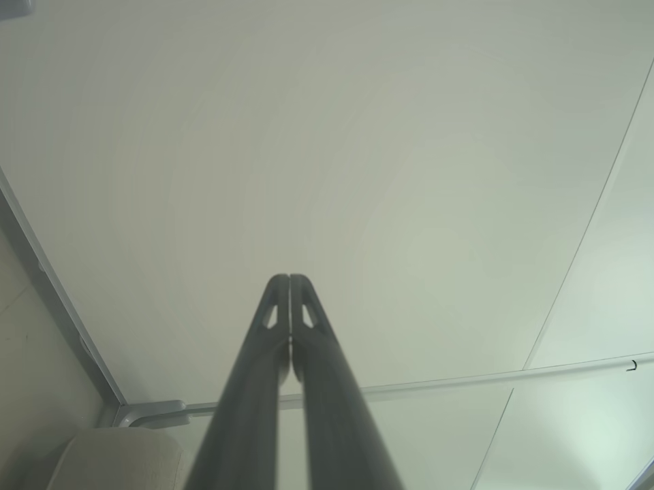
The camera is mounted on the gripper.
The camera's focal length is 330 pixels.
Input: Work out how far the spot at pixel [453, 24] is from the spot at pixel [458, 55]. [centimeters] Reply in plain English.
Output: Somewhere around 4.7 cm.
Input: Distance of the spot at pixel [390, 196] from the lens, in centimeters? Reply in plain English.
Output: The depth is 67.2 cm.
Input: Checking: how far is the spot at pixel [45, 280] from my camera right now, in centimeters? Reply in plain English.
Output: The camera is 62.1 cm from the spot at pixel [45, 280].
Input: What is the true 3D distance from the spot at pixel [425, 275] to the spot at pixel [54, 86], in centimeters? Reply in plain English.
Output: The distance is about 78.9 cm.
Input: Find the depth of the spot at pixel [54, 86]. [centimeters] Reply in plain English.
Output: Somewhere near 47.2 cm.
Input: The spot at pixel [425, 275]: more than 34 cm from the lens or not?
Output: yes
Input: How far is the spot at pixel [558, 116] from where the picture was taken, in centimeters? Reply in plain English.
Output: About 65.0 cm from the camera.
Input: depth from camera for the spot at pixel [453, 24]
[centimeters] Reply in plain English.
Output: Roughly 54.4 cm from the viewpoint.
